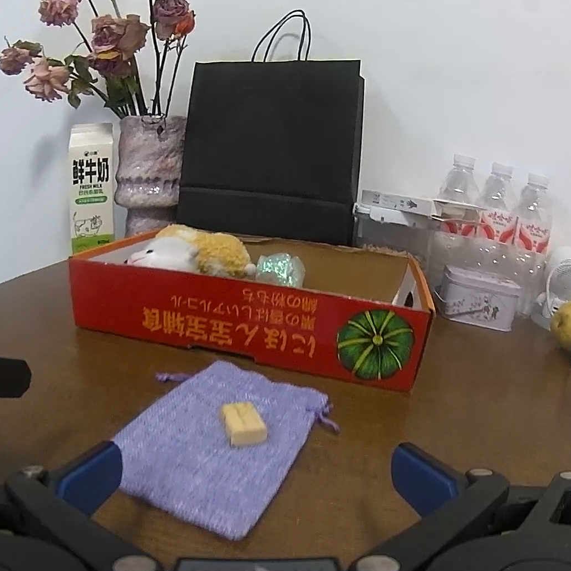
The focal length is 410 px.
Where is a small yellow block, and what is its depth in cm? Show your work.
Location: (243, 423)
Endpoints: (225, 429), (262, 419)
Span in the image = √((262 − 225)² + (429 − 419)²) = 38 px
True span ≈ 2.3 cm
Distance from the camera = focal length × true span ÷ span in the image = 410 × 2.3 ÷ 38 = 24.8 cm
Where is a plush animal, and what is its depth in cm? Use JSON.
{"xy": [190, 254], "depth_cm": 35.0}
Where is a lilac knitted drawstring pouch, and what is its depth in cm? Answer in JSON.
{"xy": [201, 458], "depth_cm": 22.4}
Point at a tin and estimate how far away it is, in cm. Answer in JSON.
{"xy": [477, 303], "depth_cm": 47.6}
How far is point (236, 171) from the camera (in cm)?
54.3
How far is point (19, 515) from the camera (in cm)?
7.3
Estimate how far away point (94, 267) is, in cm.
34.9
